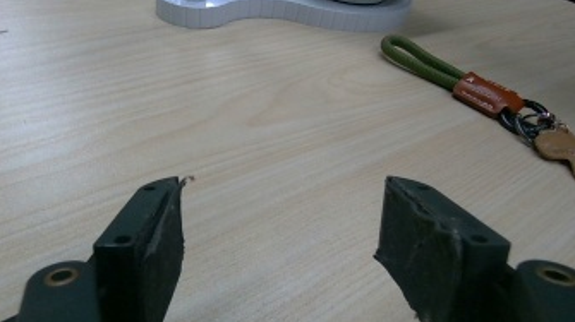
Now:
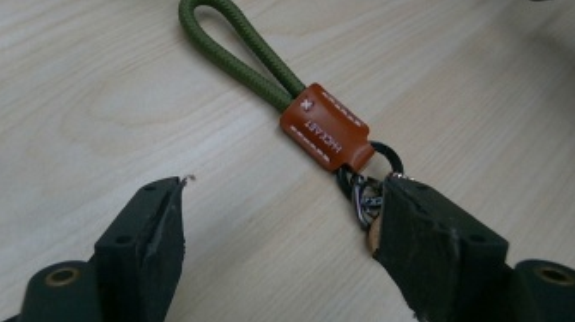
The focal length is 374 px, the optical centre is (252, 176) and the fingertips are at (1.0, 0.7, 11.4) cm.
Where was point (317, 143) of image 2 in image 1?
[483, 98]
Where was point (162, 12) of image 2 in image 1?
[369, 49]
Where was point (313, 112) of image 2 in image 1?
[475, 84]
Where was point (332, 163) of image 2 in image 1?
[495, 109]
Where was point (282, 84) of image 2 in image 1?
[449, 75]
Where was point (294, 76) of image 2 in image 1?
[457, 69]
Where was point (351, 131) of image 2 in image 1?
[503, 93]
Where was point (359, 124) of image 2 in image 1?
[508, 90]
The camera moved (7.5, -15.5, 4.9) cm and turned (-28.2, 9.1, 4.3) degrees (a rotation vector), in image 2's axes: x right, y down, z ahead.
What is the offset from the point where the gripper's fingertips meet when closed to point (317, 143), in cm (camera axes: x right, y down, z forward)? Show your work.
Same point in image 1: (483, 98)
Lens distortion: small
Without the rotation = (483, 98) rotated by (28.2, -9.1, -4.3) degrees = (441, -138)
Shift in y = -138 - 143 = -281 px
Pixels from centre = -138 - 176 = -314 px
Depth = (focal length * move down - pixels from centre * move ahead) / shift = (374 * (-15.5) - (-314) * 4.9) / (-281) = (-5797 - (-1538.6)) / (-281) = -4258.4 / (-281) = 15.2 cm
Right of the camera = (x - centre x) * depth / focal length = (317 - 252) * 15.2 / 374 = 2.6 cm
Down from the camera = (y - centre y) * depth / focal length = (143 - 176) * 15.2 / 374 = -1.3 cm
From the fingertips = (right, down, depth) - fingertips = (2.6, -1.3, 15.2) - (1.0, 0.7, 11.4) = (1.6, -2.0, 3.8) cm
Between the fingers? no
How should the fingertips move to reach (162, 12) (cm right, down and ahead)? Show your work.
Same point in image 1: (369, 49)
Lens distortion: small
Without the rotation = (369, 49) rotated by (28.2, -9.1, -4.3) degrees = (315, -222)
Shift in y = -222 - 12 = -234 px
Pixels from centre = -222 - 176 = -398 px
Depth = (focal length * move down - pixels from centre * move ahead) / shift = (374 * (-15.5) - (-398) * 4.9) / (-234) = (-5797 - (-1950.2)) / (-234) = -3846.8 / (-234) = 16.4 cm
Right of the camera = (x - centre x) * depth / focal length = (162 - 252) * 16.4 / 374 = -3.9 cm
Down from the camera = (y - centre y) * depth / focal length = (12 - 176) * 16.4 / 374 = -7.2 cm
From the fingertips = (right, down, depth) - fingertips = (-3.9, -7.2, 16.4) - (1.0, 0.7, 11.4) = (-4.9, -7.9, 5.0) cm
Between the fingers? no
